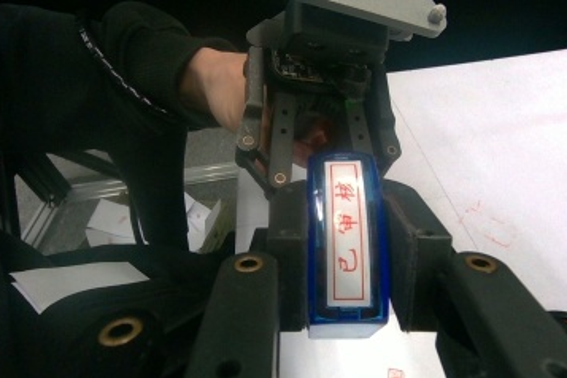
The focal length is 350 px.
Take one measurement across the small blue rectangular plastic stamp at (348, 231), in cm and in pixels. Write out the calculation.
Real size ≈ 5.1 cm
Edges: (348, 153), (348, 337)
Size in pixels = 337 − 153 = 184 px
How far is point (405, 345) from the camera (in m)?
0.232
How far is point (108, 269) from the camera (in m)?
0.319
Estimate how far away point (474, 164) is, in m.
0.351
